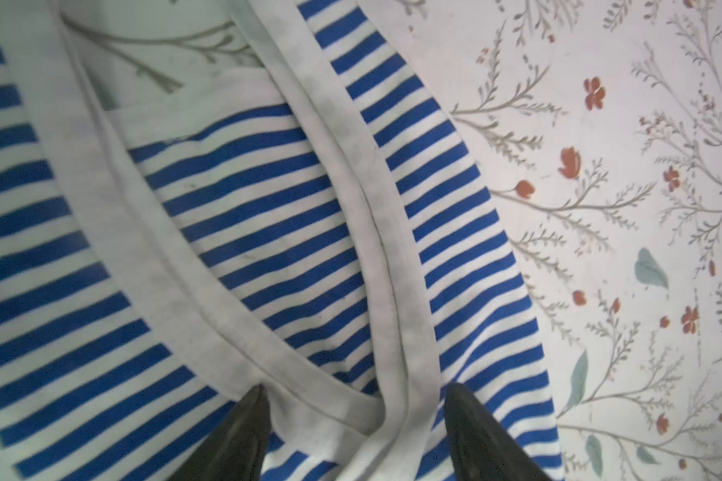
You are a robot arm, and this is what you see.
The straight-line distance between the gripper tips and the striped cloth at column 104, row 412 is 3 inches.
